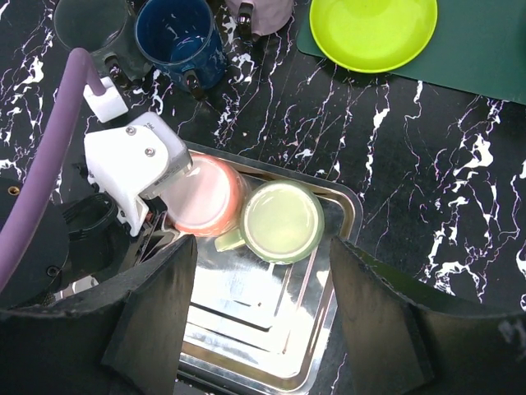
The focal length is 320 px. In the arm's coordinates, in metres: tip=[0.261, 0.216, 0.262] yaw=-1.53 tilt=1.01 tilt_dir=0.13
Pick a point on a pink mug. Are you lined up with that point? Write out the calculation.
Pink mug: at (258, 16)
Where the gripper would land if it went straight down: (288, 244)
Error right in the image ≈ -0.032 m
Error up in the image ≈ 0.261 m
Image right, in the arm's axes = (cos(yaw), sin(yaw)) = (cos(-1.53), sin(-1.53)) = (0.041, -0.999)
Image up, in the arm's axes = (-sin(yaw), cos(yaw)) = (0.999, 0.041)
Move = error right * image right + error up * image up = -0.032 * (0.041, -0.999) + 0.261 * (0.999, 0.041) = (0.259, 0.043) m
New position = tip + move = (0.261, 0.216) + (0.259, 0.043) = (0.520, 0.259) m
Length of the move = sqrt(0.259^2 + 0.043^2) = 0.263 m
Lined up (within 0.02 m)? 0.263 >= 0.02, so no
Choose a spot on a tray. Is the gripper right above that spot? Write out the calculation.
Tray: at (261, 316)
Where the gripper would land if it went straight down: (288, 244)
Error right in the image ≈ -0.040 m
Error up in the image ≈ -0.085 m
Image right, in the arm's axes = (cos(yaw), sin(yaw)) = (cos(-1.53), sin(-1.53)) = (0.041, -0.999)
Image up, in the arm's axes = (-sin(yaw), cos(yaw)) = (0.999, 0.041)
Move = error right * image right + error up * image up = -0.040 * (0.041, -0.999) + (-0.085) * (0.999, 0.041) = (-0.087, 0.036) m
New position = tip + move = (0.261, 0.216) + (-0.087, 0.036) = (0.174, 0.252) m
Length of the move = sqrt((-0.087)^2 + 0.036^2) = 0.094 m
Lined up (within 0.02 m)? 0.094 >= 0.02, so no
